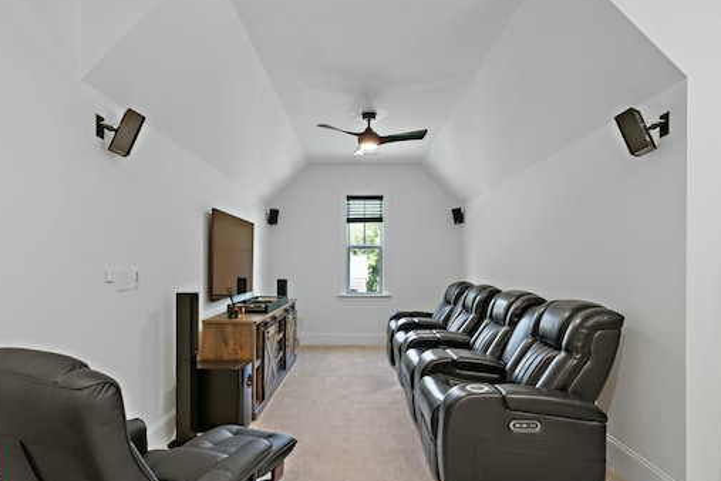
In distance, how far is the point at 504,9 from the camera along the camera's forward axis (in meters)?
3.04

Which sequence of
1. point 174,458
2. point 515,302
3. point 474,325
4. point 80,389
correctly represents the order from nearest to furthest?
point 80,389 < point 174,458 < point 515,302 < point 474,325

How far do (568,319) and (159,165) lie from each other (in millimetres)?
2866

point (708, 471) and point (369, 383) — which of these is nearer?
point (708, 471)

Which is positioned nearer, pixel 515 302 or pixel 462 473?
pixel 462 473

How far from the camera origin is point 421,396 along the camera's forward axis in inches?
118

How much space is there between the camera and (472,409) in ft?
7.93

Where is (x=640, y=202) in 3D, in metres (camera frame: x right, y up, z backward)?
(1.59, 0.21, -2.73)

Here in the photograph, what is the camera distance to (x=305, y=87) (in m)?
4.40

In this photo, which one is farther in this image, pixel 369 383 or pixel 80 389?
pixel 369 383

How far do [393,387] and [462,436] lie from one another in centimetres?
258

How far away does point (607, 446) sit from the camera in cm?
303

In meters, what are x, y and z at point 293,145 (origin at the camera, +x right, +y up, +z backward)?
(-0.87, 1.22, -6.21)

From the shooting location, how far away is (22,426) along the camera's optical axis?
1221mm

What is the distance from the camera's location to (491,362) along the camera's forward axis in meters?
3.38

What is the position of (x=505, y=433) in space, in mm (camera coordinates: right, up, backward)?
(744, -991, -2415)

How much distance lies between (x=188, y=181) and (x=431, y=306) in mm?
4785

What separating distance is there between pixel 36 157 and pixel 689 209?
3030 mm

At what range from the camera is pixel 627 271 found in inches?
112

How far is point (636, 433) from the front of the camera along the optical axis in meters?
2.71

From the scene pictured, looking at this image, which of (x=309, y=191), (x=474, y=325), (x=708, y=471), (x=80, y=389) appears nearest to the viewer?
(x=80, y=389)

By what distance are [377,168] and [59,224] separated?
19.0 ft

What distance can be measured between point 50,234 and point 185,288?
1731 mm
